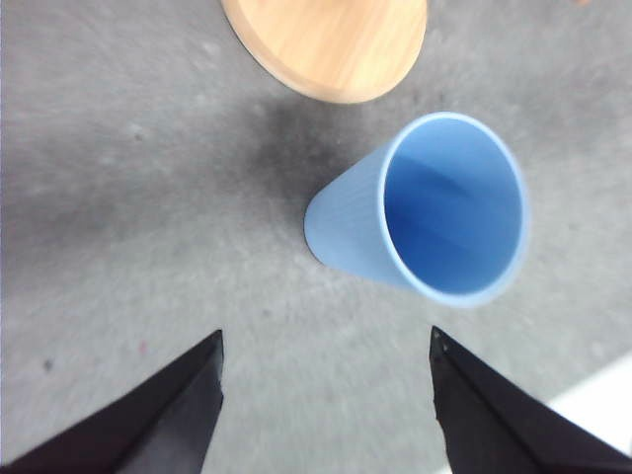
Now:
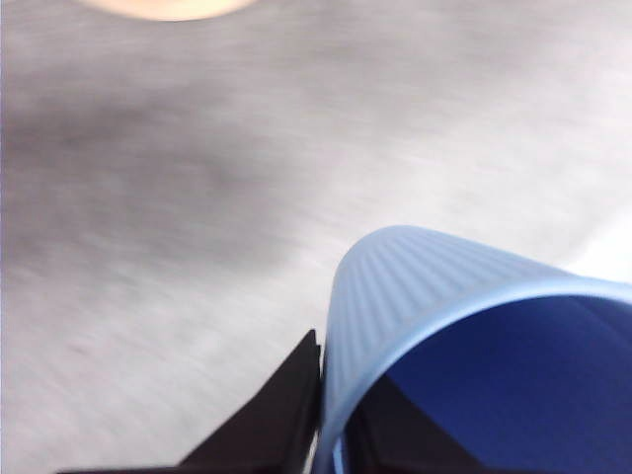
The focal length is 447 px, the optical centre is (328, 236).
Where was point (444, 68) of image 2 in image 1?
[532, 147]
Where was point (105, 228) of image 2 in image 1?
[292, 229]
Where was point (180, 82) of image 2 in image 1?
[346, 142]
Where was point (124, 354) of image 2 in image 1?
[292, 320]
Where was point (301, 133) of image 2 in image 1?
hidden
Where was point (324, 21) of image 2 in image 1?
[441, 109]
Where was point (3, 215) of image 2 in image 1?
[239, 211]
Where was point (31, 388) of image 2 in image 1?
[234, 329]
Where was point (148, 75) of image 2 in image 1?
[329, 136]
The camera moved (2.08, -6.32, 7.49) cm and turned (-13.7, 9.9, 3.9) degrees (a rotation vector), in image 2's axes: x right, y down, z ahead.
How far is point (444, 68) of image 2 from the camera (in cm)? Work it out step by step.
Same point in image 1: (532, 147)
Lens distortion: small
Without the rotation = (532, 147) rotated by (13.7, -9.9, -3.9) degrees = (447, 26)
Disparity in y = 26 - 68 = -42 px
Pixels from centre = 26 - 236 = -210 px
Depth = (focal length · move down - pixels from centre · move ahead) / disparity = (447 · (-6.32) - (-210) · 7.49) / (-42) = (-2825.04 - (-1572.9)) / (-42) = -1252.14 / (-42) = 29.8 cm
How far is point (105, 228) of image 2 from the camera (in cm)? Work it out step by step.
Same point in image 1: (292, 229)
Lens distortion: small
Without the rotation = (292, 229) rotated by (13.7, -9.9, -3.9) degrees = (205, 123)
Disparity in y = 123 - 228 = -105 px
Pixels from centre = 123 - 236 = -113 px
Depth = (focal length · move down - pixels from centre · move ahead) / disparity = (447 · (-6.32) - (-113) · 7.49) / (-105) = (-2825.04 - (-846.37)) / (-105) = -1978.67 / (-105) = 18.8 cm
